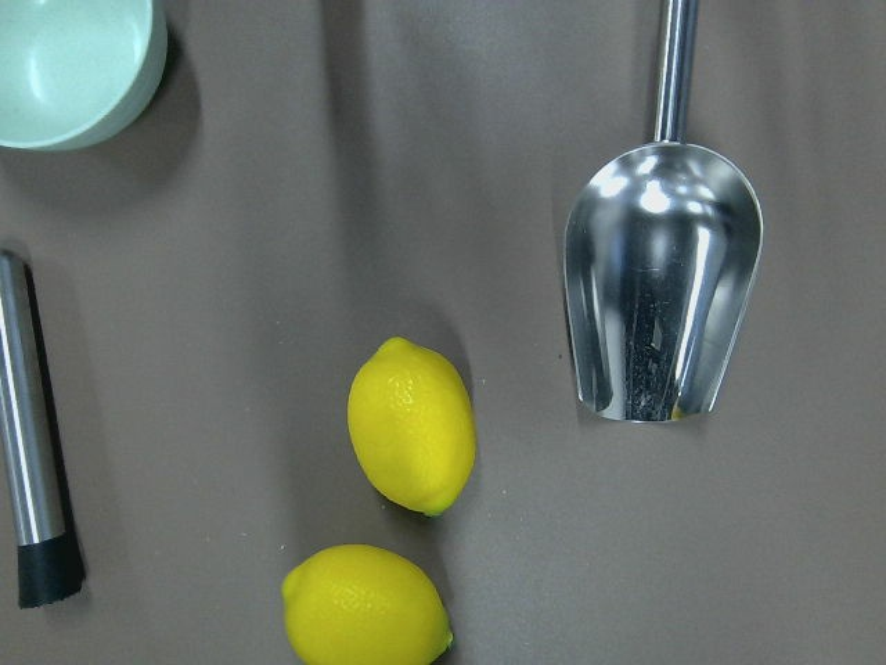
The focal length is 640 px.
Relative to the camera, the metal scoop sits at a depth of 31.8 centimetres.
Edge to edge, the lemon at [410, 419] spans 6.9 centimetres.
